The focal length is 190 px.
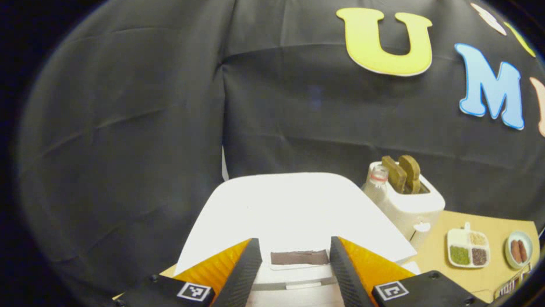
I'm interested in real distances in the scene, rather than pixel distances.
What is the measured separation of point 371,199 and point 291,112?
47.6 centimetres

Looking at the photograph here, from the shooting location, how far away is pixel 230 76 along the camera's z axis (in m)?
0.776

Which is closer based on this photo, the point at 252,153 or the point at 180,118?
the point at 180,118

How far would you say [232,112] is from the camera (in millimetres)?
824

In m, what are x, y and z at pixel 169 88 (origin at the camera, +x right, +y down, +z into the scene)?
(-0.403, -0.284, 0.599)

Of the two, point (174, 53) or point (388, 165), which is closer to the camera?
point (388, 165)

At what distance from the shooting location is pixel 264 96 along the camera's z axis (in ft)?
2.389

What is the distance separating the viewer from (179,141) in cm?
67.6

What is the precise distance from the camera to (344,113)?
23.16 inches

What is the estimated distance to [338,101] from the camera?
0.587 m

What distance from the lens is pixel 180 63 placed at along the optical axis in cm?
60.3

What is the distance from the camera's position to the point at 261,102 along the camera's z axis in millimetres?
740

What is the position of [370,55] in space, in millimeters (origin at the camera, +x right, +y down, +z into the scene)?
(309, -376, 471)

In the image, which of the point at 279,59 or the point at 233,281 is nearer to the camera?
the point at 233,281

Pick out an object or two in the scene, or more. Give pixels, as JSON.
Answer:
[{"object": "white rice cooker", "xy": [293, 212]}]

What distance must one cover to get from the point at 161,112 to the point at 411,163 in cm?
79.5

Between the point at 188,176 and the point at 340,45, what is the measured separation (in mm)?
823

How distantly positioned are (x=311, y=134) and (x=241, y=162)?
1.273ft
